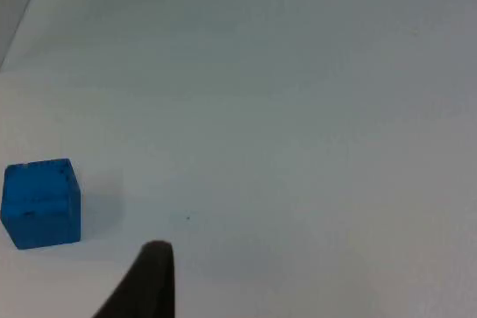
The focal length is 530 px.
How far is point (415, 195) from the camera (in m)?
0.464
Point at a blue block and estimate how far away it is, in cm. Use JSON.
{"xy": [41, 201], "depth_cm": 40.0}
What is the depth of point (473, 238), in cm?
43.7
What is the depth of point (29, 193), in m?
0.404
